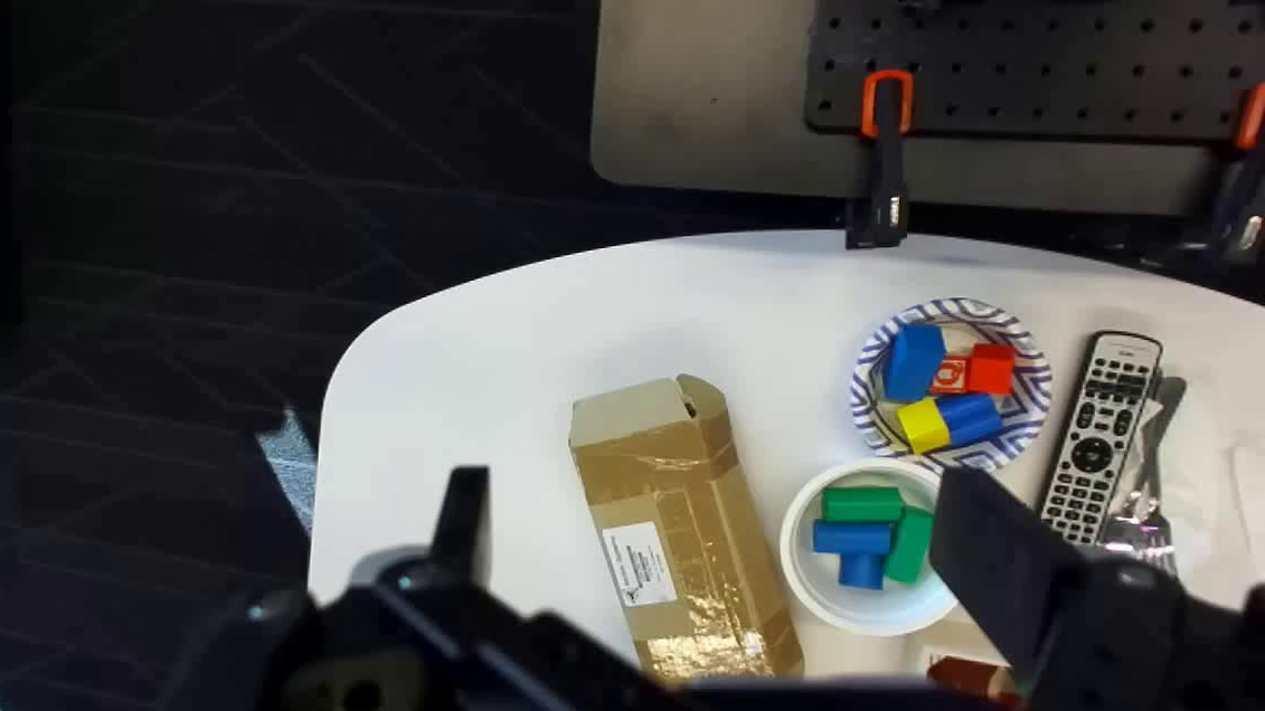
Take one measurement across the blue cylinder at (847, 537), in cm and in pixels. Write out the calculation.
Actual size ≈ 6.4 cm
Edge pixels: (813, 536), (890, 539)
Size in pixels = sqrt((890 - 813)^2 + (539 - 536)^2) = 77 px
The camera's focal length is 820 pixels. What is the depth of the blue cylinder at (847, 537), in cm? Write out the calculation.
Depth = focal length * actual size / size in pixels = 820 * 6.4 / 77 = 68.2 cm
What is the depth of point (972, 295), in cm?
68.7
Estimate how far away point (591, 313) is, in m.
0.757
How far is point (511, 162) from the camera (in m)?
1.509
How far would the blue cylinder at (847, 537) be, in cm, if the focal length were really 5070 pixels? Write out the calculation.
Depth = focal length * actual size / size in pixels = 5070 * 6.4 / 77 = 421.4 cm
